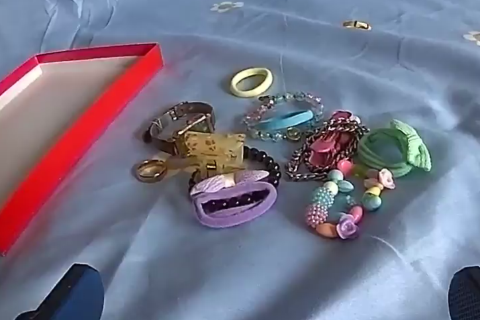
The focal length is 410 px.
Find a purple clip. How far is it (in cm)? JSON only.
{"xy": [211, 210], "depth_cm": 24.1}
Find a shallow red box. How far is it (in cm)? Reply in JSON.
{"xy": [2, 158], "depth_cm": 35.0}
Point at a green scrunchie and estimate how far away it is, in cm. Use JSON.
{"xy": [397, 134], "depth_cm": 25.5}
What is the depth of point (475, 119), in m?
0.282
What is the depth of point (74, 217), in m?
0.258
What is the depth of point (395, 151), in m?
0.261
